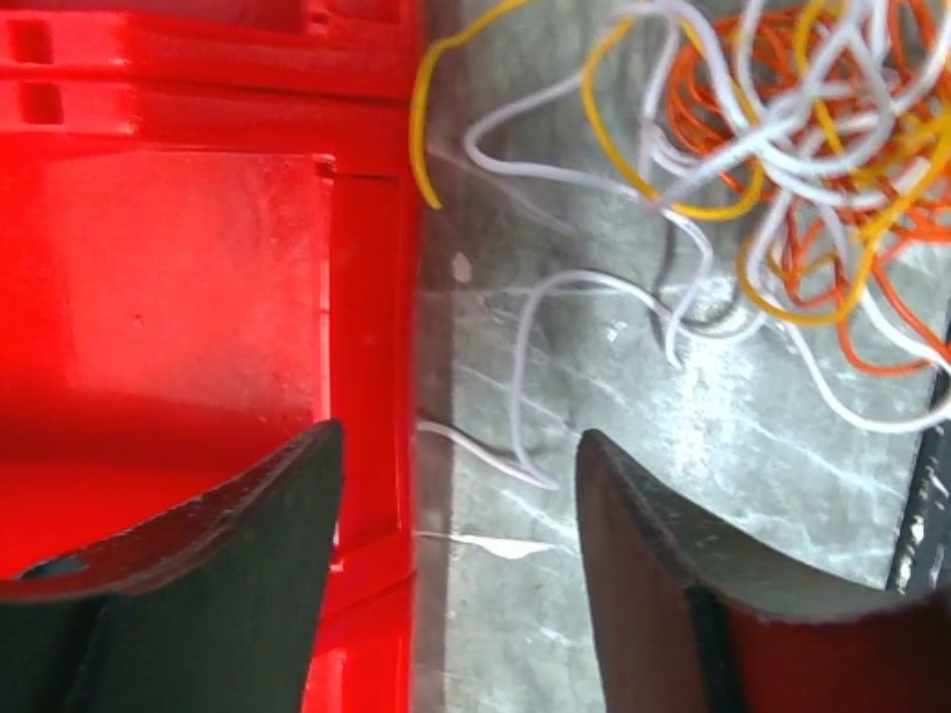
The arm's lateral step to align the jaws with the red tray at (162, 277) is 0.09 meters to the left.
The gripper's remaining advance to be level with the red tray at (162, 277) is 0.07 meters.
